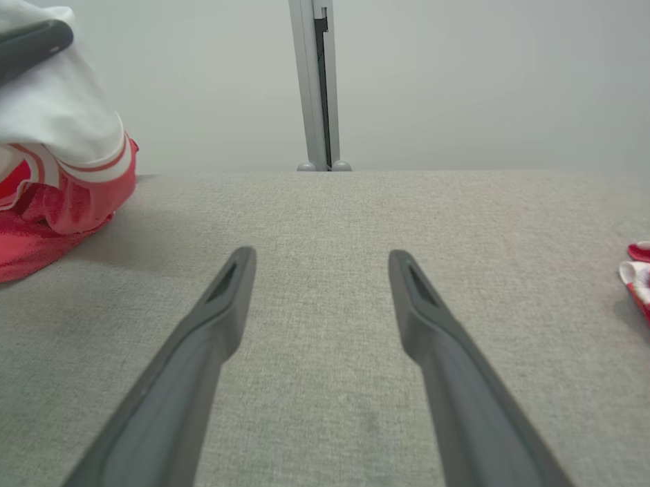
The depth of point 597,275 is 0.211 m.
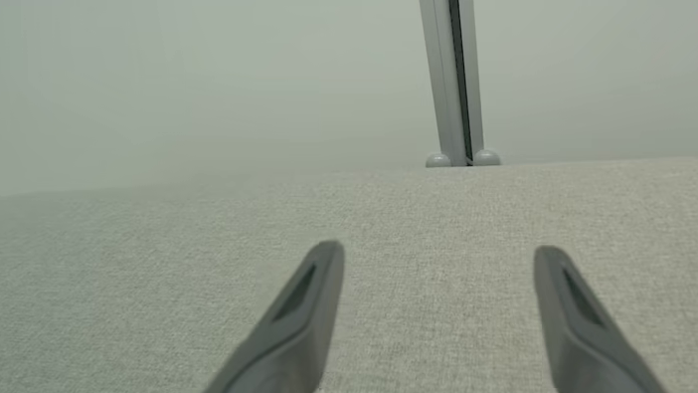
The depth of point 92,267 is 0.377 m.
